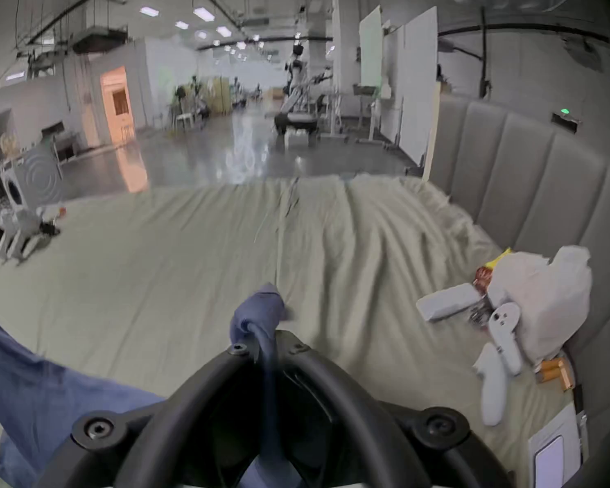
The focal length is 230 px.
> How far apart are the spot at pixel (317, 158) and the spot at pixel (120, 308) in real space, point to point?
256.4 cm
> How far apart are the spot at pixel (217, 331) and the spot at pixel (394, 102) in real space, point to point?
356.6 cm
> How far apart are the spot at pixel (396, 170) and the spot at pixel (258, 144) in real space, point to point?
203.4 cm
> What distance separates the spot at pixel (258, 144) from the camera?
321.8 cm
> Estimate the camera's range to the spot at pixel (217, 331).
33.6 cm
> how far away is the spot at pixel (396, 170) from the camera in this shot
233.8 cm
